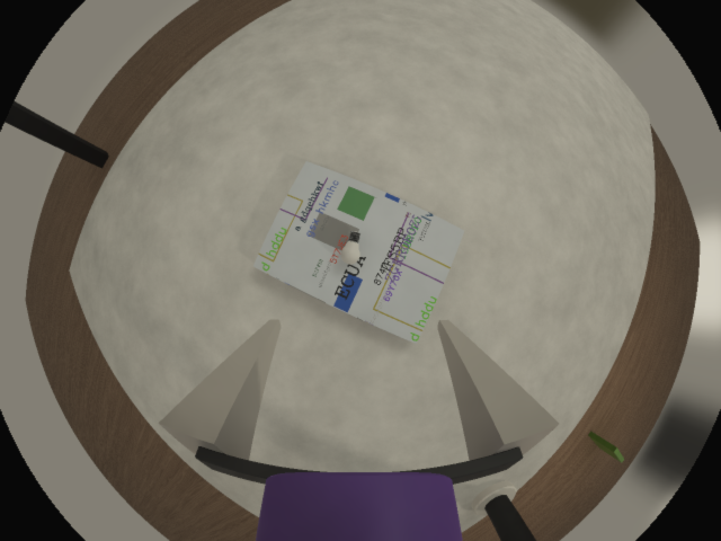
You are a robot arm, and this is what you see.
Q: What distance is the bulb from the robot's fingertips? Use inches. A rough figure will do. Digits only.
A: 5
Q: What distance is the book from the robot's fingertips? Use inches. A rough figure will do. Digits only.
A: 5
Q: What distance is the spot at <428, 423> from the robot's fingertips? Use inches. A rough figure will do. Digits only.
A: 9
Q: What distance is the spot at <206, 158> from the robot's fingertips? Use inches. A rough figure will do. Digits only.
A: 14
